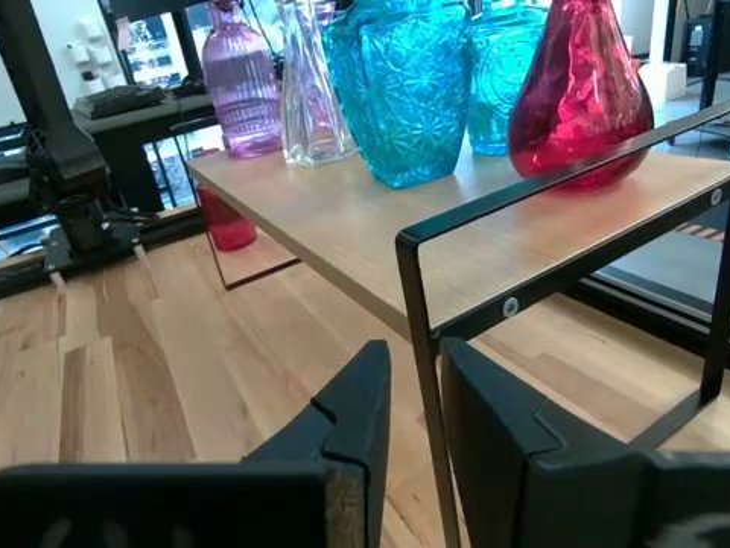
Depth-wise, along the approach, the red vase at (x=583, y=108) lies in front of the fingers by 143 millimetres.
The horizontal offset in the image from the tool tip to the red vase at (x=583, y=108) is 88 millimetres right.
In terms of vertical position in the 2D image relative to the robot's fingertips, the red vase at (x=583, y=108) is further up.
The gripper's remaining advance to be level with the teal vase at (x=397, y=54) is 180 millimetres.
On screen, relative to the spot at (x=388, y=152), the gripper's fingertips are lower.
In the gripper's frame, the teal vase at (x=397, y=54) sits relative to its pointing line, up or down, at 73 millimetres up.
